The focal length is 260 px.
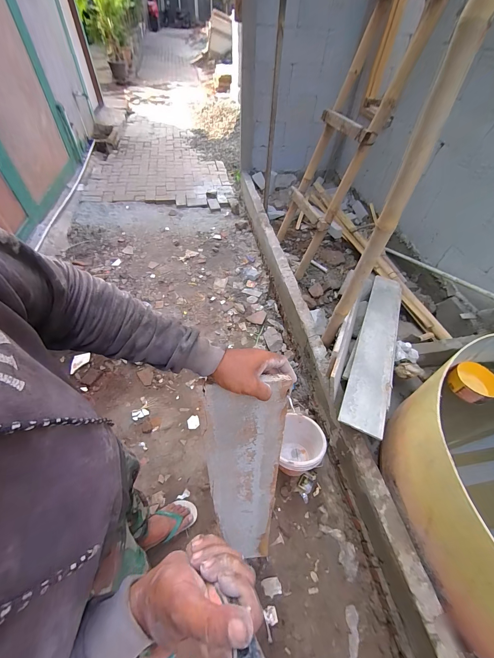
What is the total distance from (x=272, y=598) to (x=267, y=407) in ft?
3.27

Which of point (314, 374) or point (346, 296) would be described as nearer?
point (346, 296)

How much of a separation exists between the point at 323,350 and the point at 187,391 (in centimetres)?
79.0

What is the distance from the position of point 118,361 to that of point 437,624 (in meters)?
1.69

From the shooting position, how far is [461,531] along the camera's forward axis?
668mm

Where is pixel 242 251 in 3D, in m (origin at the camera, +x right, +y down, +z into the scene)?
(-0.036, -0.703, 2.372)

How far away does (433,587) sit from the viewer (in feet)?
2.69

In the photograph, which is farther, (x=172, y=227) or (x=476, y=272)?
(x=172, y=227)

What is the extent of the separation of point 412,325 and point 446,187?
0.96 meters

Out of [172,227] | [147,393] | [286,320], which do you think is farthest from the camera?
[172,227]

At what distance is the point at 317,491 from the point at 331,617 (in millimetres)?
395

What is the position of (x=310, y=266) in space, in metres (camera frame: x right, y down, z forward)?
(0.486, -0.478, 2.007)

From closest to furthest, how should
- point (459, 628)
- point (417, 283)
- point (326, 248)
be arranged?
1. point (459, 628)
2. point (417, 283)
3. point (326, 248)

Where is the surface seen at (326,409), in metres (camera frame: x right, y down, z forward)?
(0.386, 0.391, 1.275)

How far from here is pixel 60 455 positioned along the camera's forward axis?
0.25 m

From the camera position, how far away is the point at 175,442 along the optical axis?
4.338 feet

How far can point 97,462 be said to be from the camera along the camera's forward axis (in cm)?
32.0

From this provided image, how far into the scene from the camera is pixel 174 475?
48.53 inches

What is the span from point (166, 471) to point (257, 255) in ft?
5.84

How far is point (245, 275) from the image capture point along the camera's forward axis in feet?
7.04

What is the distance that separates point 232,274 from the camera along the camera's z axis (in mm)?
2169

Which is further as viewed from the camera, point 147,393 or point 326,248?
point 326,248

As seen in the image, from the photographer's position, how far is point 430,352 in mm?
1426
